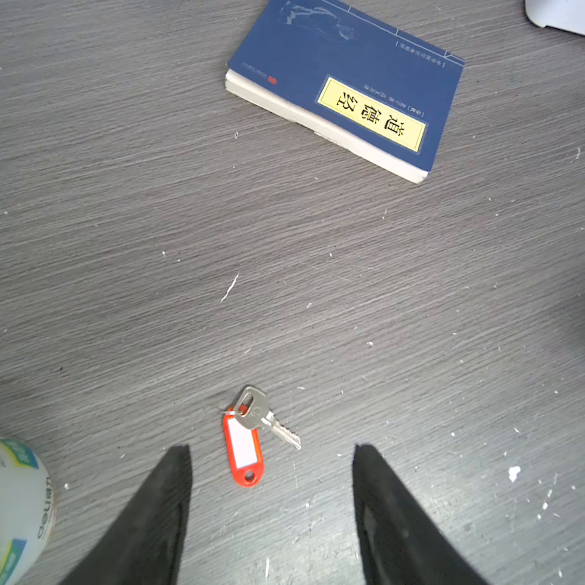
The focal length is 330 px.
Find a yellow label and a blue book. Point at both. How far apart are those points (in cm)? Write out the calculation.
Yellow label: at (385, 120), depth ≈ 27.5 cm
Blue book: at (323, 66), depth ≈ 28.2 cm
Gap across the image ≈ 7.0 cm
Depth gap = 28.2 - 27.5 = 0.7 cm
Total distance = √(gap across the image² + depth gap²) = √(7.0² + 0.7²) = 7.0 cm
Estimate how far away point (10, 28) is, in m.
0.283
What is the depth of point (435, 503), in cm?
22.6
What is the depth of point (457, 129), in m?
0.298
